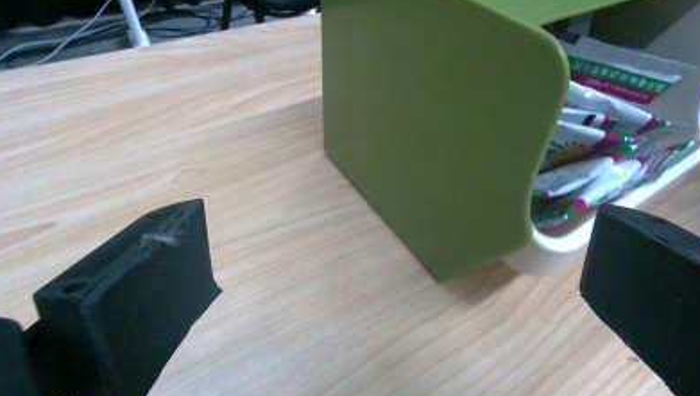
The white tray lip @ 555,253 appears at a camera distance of 13.6 cm.
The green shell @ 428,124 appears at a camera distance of 15.6 cm.
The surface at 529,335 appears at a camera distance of 17.8 cm.
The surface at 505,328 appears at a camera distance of 18.0 cm.
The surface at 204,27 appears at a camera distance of 172.0 cm.
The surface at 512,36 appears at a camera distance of 10.8 cm.
